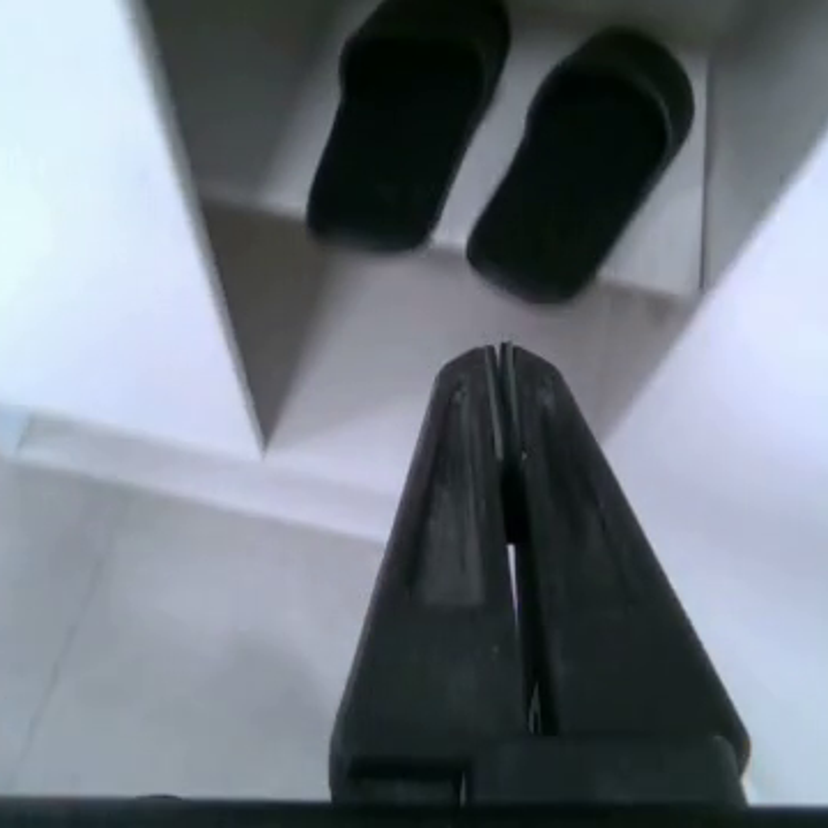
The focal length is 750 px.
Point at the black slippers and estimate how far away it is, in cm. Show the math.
Location: (401, 116)
Edge pixels: (339, 103), (473, 135)
Size in pixels = sqrt((473 - 339)**2 + (135 - 103)**2) = 138 px
Actual size ~ 9.3 cm
Distance from the camera = focal length * actual size / size in pixels = 750 * 9.3 / 138 = 50.5 cm
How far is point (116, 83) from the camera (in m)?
0.345
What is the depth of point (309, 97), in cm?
52.8
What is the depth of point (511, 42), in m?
0.524
